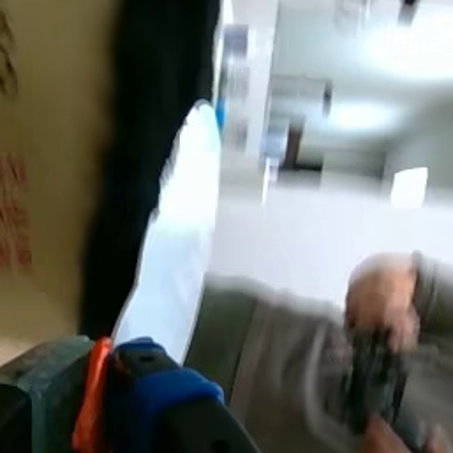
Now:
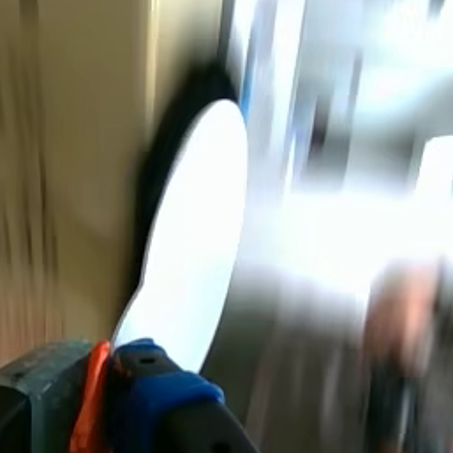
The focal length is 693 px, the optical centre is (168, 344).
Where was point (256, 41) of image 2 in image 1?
[227, 70]
